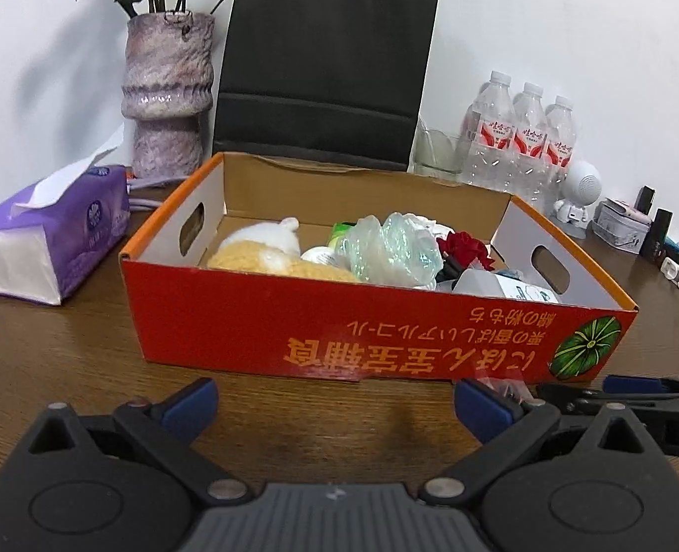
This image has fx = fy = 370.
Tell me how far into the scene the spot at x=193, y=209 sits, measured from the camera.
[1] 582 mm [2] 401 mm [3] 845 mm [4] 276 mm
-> 4
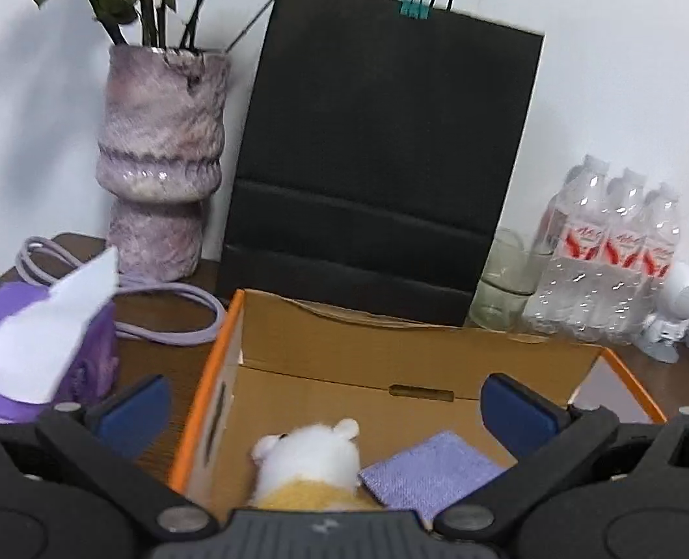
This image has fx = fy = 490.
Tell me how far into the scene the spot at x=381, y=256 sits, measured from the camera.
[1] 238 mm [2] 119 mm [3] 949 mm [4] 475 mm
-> 4
